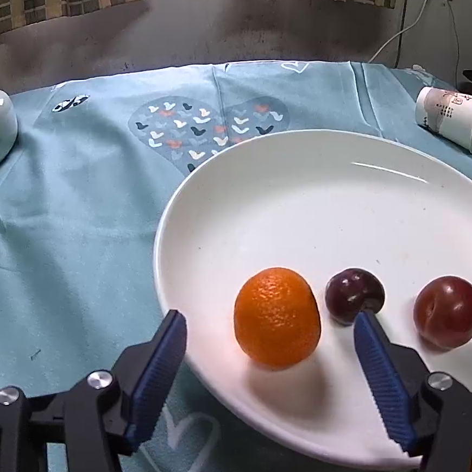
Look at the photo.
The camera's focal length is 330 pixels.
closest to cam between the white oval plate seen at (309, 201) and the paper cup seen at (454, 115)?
the white oval plate
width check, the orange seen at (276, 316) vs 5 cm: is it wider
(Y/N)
N
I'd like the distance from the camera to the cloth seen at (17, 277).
17.7 cm
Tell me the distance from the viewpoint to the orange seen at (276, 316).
13.0 cm
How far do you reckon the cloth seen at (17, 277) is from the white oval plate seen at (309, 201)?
22.0 cm
